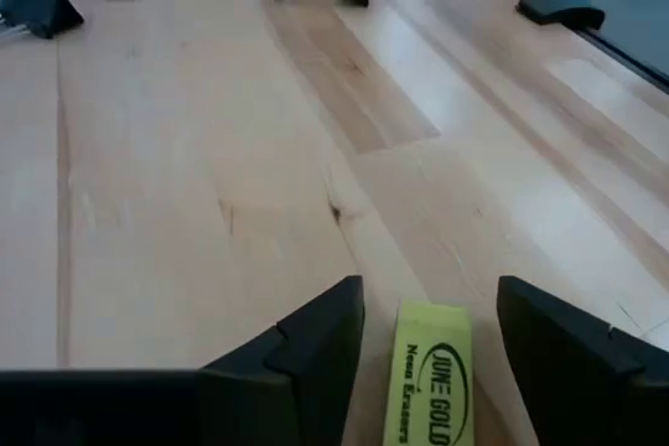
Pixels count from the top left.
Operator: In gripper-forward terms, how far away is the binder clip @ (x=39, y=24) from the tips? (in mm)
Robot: 119 mm
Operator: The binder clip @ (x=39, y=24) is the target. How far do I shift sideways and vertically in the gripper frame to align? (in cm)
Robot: 18.4 cm left; 8.2 cm up
